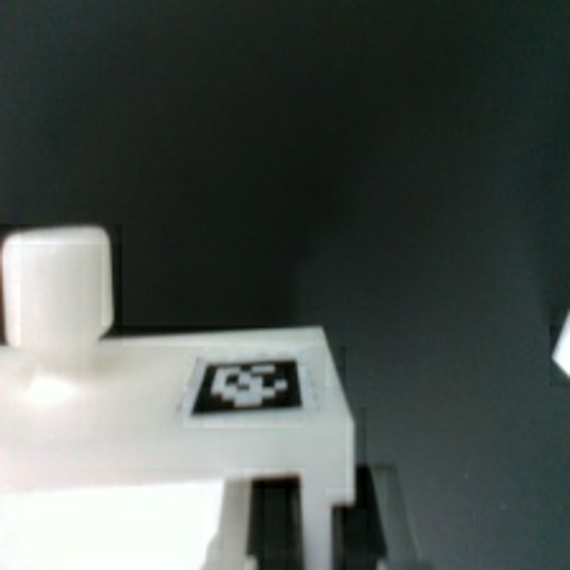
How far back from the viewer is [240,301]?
12.5cm

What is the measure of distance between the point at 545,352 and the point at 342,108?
0.268ft

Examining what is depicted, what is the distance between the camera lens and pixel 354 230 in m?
0.125

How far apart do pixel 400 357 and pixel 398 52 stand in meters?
0.053

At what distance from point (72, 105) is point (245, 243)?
5.4 centimetres

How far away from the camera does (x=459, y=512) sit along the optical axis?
0.137 meters

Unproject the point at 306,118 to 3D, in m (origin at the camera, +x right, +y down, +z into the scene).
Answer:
(0.005, -0.027, 0.120)

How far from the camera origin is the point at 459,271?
12.8cm

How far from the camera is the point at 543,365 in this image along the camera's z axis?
13.3 centimetres

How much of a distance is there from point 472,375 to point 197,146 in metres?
0.097

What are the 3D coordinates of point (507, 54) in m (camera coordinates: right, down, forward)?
(0.066, -0.038, 0.122)

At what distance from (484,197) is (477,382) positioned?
0.112 ft

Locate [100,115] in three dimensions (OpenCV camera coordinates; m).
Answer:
(-0.054, -0.027, 0.116)

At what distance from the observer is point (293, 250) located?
124 millimetres

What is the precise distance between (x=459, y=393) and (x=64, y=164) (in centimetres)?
12.8

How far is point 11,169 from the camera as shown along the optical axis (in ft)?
0.381

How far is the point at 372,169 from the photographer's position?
0.123 meters

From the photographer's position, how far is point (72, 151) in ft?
0.383
